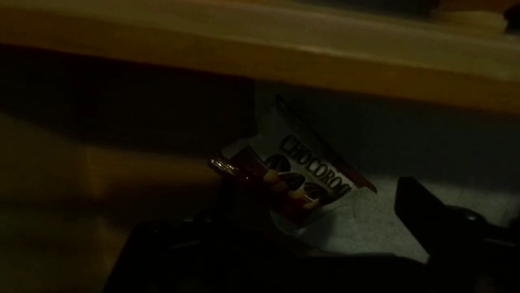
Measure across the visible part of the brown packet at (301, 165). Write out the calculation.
Real size ≈ 7.0 cm
Edges: (267, 203), (324, 142)
Apparent size = √((324 − 267)² + (203 − 142)²) = 83 px
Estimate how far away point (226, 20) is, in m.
0.086
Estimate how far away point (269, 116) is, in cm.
21.8
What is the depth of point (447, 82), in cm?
8.4
